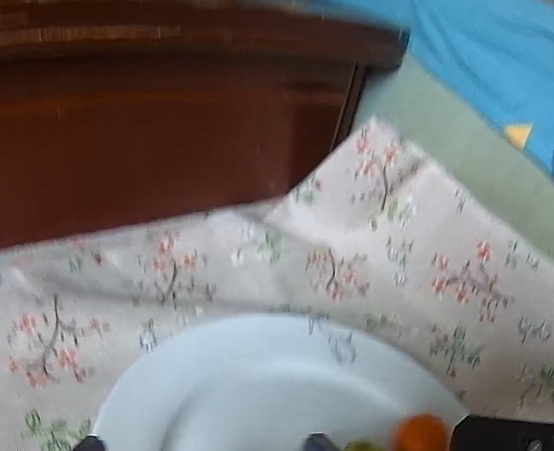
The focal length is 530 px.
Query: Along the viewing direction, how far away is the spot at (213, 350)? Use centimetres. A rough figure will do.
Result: 27 centimetres
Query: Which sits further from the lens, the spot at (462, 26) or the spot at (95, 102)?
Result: The spot at (462, 26)
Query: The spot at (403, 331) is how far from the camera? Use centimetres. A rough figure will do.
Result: 34 centimetres
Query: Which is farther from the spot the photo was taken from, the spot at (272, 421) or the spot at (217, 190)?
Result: The spot at (217, 190)
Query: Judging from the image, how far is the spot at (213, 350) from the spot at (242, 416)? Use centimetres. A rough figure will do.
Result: 4 centimetres
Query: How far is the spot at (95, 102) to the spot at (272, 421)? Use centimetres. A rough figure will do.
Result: 19 centimetres
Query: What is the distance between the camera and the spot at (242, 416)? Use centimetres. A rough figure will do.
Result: 25 centimetres
